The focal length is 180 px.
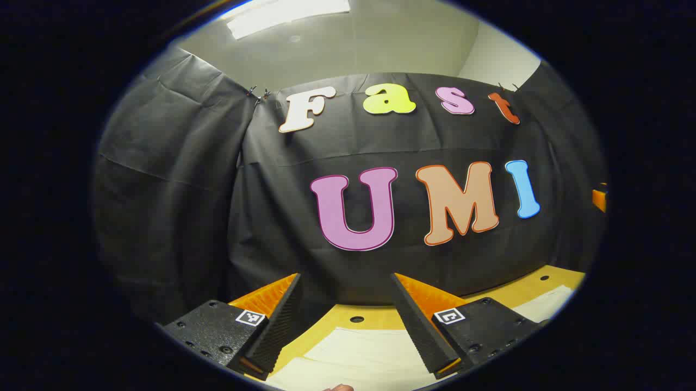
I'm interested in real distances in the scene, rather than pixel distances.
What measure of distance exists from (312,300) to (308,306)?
0.168 ft

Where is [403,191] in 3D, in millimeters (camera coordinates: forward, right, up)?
(586, 196, 28)

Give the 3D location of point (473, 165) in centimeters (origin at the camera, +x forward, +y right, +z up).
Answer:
(54.3, 50.0, 15.1)

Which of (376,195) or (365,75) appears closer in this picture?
(376,195)

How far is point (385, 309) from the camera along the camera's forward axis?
0.585m

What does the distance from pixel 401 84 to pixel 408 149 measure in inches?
18.78

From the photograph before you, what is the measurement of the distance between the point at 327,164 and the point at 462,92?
0.905 metres

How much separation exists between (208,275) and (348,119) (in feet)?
3.313

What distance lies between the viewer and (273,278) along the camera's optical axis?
2.092 feet

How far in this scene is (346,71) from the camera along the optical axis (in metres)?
0.925

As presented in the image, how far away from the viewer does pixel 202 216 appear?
549 millimetres

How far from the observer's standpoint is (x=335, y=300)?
65.8cm

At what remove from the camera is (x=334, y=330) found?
44.5 centimetres

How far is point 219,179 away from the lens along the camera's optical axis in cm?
65.0

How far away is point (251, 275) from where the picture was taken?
0.620 meters

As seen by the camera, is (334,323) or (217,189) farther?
(217,189)

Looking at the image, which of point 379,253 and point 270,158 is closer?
point 379,253

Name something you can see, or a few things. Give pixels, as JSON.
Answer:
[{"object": "pale trousers", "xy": [370, 353]}, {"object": "table", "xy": [535, 288]}]
